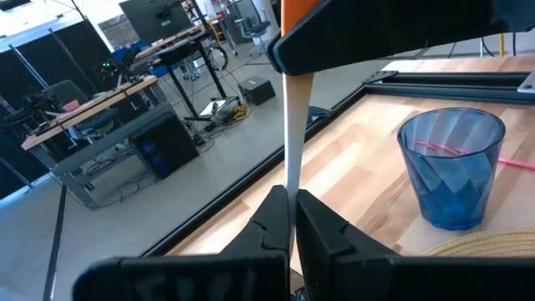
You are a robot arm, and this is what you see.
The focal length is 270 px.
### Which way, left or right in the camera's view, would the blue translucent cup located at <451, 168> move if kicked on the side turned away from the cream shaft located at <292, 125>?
left

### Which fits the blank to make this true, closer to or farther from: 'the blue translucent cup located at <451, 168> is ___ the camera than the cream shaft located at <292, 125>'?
farther from

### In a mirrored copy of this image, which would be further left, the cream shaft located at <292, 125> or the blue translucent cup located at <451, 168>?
the blue translucent cup

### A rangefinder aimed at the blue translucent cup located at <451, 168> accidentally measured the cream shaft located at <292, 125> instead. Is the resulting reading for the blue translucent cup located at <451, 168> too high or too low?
too low

